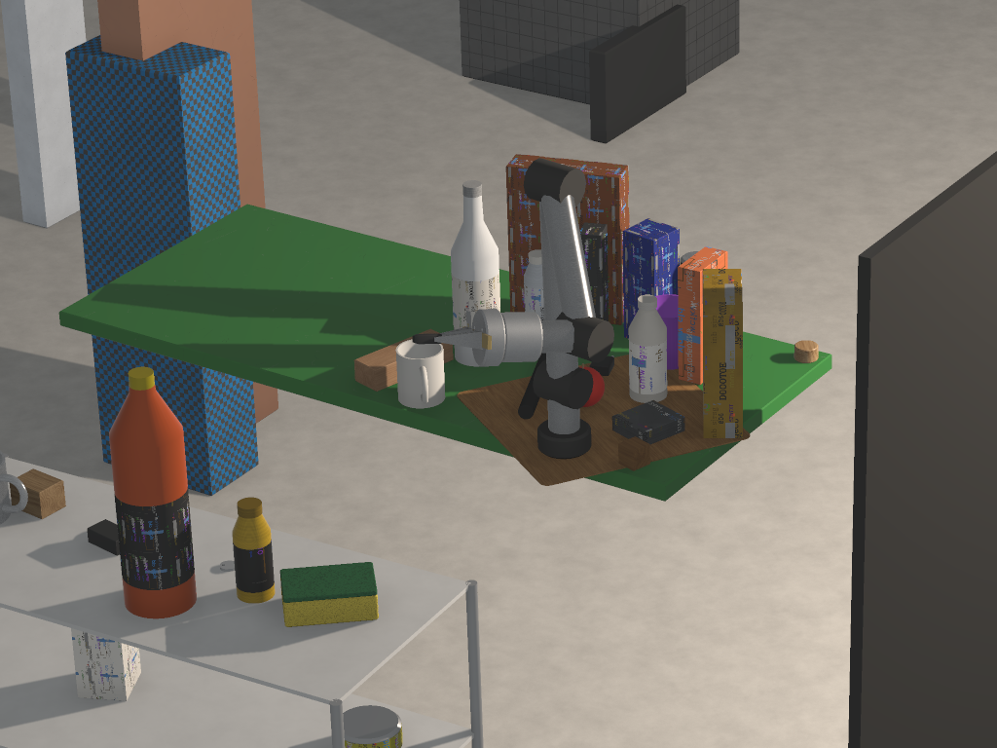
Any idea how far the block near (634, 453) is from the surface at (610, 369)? 0.33 m
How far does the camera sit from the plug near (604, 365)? 5.31 m
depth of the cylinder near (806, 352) 5.33 m
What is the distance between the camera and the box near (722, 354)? 5.05 m
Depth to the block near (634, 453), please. 5.02 m
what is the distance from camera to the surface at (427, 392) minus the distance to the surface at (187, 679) 0.85 m
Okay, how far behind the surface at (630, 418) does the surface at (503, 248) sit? 2.44 m
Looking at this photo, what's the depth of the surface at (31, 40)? 7.54 m
